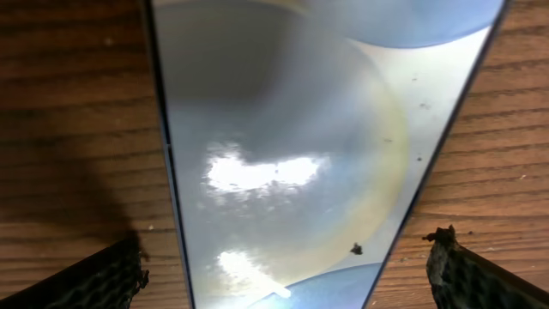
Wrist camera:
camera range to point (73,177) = 8 centimeters
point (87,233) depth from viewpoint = 9 centimeters
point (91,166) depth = 8 centimeters
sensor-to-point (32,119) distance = 7 centimeters
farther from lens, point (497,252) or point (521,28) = point (497,252)
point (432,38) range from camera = 7 centimeters
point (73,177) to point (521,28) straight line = 13 centimeters
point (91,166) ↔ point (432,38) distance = 9 centimeters
